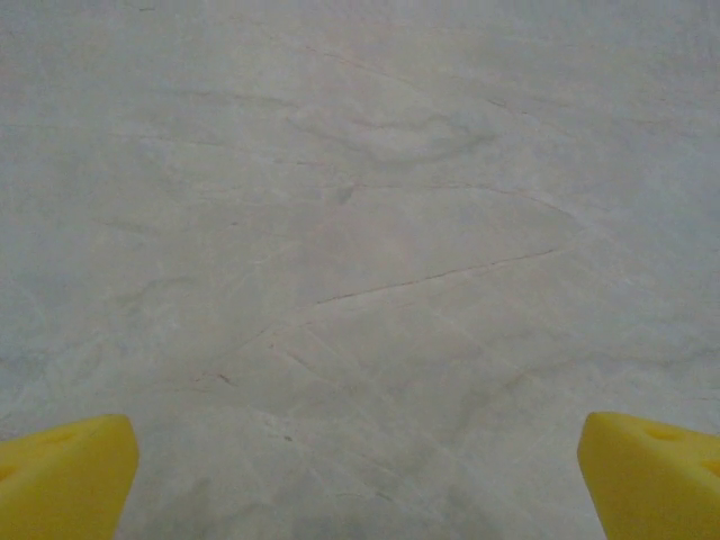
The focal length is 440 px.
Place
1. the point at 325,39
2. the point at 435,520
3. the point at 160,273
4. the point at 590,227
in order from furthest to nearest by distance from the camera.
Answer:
the point at 325,39 > the point at 590,227 > the point at 160,273 > the point at 435,520

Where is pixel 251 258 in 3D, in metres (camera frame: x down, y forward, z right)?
(-0.005, 0.165, -0.038)

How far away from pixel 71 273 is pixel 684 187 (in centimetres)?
26.4

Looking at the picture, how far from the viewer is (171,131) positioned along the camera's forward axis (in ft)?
0.650

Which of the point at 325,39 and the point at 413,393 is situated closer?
the point at 413,393

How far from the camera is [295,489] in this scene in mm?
124

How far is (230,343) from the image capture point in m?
0.146

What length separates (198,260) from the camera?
16.2cm

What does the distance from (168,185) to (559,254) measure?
0.531 ft

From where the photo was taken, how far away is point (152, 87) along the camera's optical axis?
0.701 ft

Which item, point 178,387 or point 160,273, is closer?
point 178,387

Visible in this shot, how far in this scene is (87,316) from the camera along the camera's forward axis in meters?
0.147

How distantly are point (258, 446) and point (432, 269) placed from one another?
0.087 metres

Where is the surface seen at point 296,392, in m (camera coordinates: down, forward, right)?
(0.038, 0.139, -0.018)

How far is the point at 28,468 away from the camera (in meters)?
0.069

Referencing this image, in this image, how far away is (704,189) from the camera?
0.206 m

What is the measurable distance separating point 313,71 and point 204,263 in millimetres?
128
